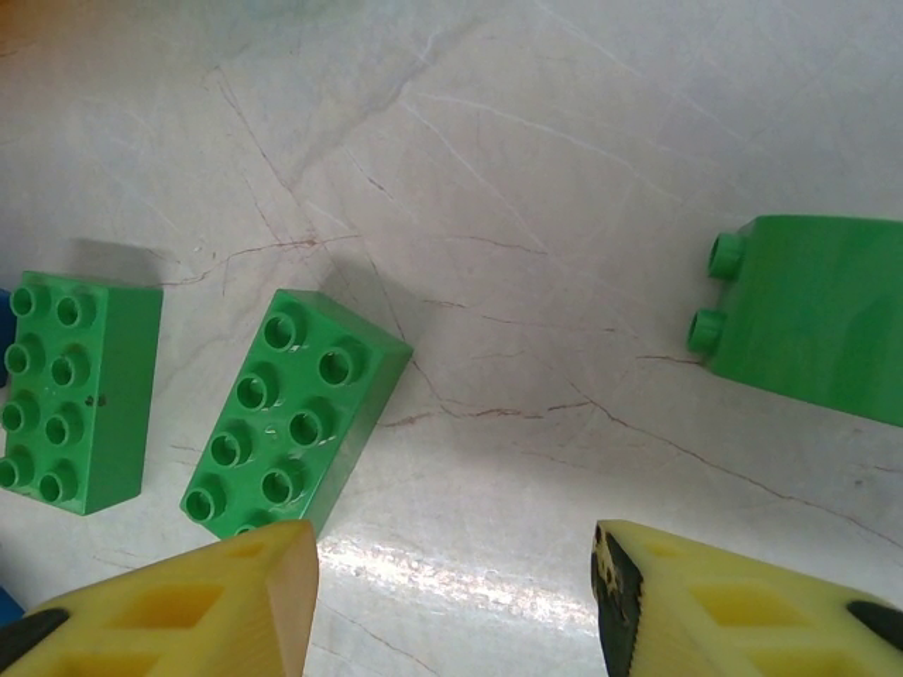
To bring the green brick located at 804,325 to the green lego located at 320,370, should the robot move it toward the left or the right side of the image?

Left.

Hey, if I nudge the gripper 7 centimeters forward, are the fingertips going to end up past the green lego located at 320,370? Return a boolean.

True

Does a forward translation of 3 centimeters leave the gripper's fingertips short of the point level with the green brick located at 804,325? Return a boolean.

False

